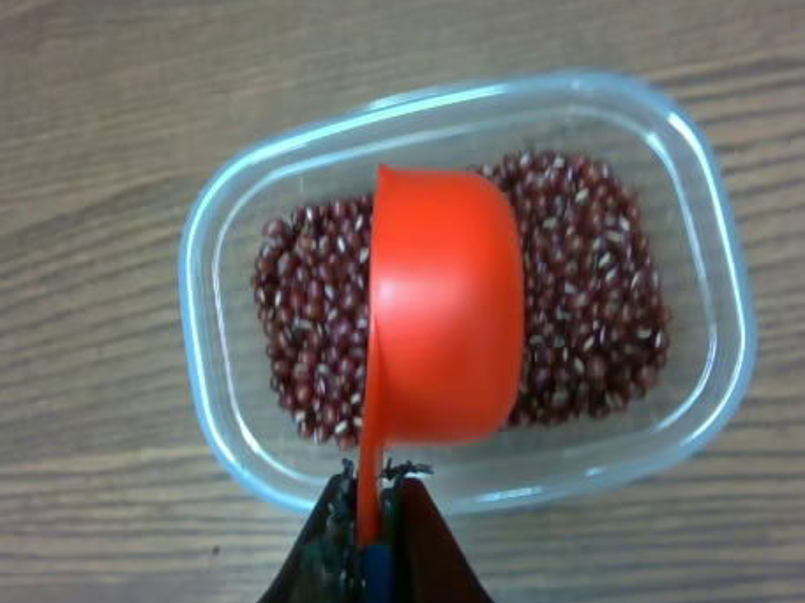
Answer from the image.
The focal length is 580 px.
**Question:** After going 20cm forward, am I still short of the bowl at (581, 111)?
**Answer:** no

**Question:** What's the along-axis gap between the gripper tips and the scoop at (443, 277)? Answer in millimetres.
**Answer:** approx. 16mm

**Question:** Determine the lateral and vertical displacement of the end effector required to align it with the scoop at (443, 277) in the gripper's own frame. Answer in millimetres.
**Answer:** 9mm to the right, 34mm up

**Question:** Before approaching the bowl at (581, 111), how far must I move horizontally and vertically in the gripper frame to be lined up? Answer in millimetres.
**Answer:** 55mm to the right, 51mm up

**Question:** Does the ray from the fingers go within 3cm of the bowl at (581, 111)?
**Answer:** no

